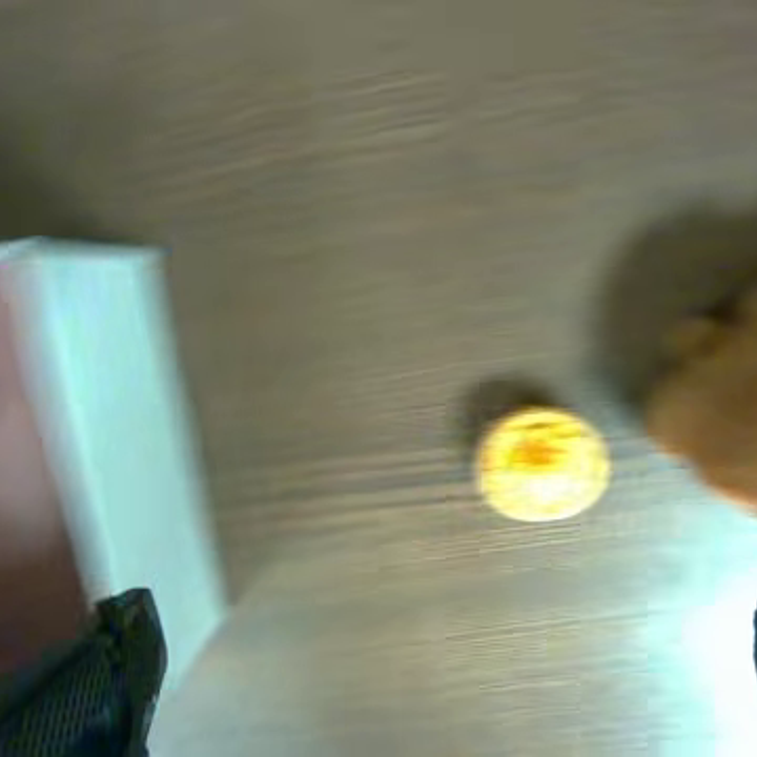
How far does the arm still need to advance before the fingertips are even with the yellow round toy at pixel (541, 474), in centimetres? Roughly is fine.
19 cm.
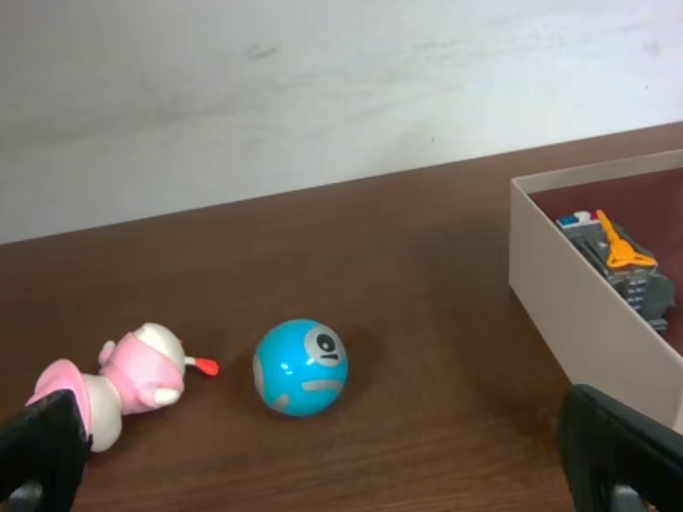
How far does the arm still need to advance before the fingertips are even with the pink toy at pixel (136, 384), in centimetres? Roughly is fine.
17 cm.
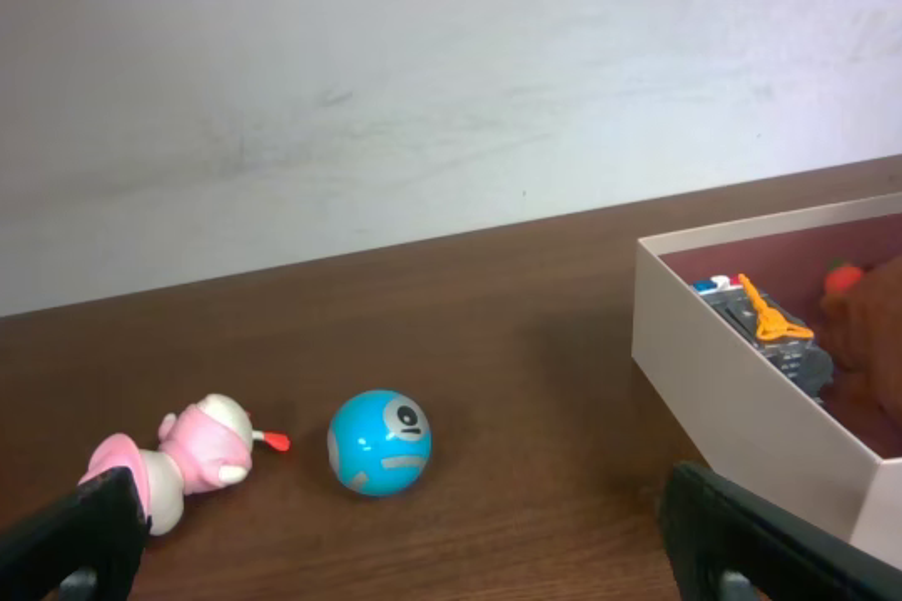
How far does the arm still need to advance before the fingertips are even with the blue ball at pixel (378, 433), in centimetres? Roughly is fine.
16 cm.
